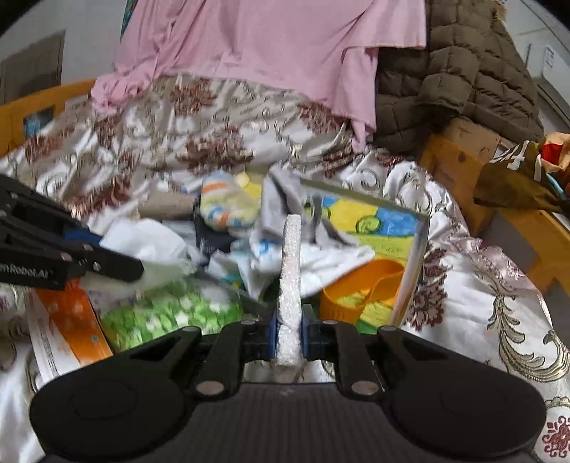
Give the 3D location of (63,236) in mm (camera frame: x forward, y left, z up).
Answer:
(127, 148, 8)

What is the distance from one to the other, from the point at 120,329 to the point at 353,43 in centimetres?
84.2

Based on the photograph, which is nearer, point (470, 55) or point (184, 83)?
point (470, 55)

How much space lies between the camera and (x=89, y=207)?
324 millimetres

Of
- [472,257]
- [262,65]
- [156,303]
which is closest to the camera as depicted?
[156,303]

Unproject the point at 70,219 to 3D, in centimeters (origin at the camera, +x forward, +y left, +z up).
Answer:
(13.5, 15.0, 1.9)

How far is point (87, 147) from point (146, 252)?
46.0 centimetres

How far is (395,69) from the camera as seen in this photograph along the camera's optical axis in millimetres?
590

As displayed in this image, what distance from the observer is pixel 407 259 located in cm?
31.8

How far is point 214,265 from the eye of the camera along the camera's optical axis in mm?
277

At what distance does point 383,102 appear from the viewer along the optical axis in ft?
2.054

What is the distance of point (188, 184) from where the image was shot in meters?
0.478

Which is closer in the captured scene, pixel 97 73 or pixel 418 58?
pixel 418 58

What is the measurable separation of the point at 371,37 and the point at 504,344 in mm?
795

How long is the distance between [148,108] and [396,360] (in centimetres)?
76.2

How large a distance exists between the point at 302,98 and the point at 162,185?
0.441 meters

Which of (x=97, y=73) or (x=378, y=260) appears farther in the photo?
(x=97, y=73)

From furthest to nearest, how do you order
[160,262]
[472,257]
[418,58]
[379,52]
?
[379,52] > [418,58] > [472,257] > [160,262]

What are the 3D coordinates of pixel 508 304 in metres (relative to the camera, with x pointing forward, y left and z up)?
(0.190, -0.218, -0.057)

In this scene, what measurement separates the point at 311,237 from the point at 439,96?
49.4 cm

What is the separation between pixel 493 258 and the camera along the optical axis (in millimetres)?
286

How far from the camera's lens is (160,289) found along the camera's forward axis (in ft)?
0.761

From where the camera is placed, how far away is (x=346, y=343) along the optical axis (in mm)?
79
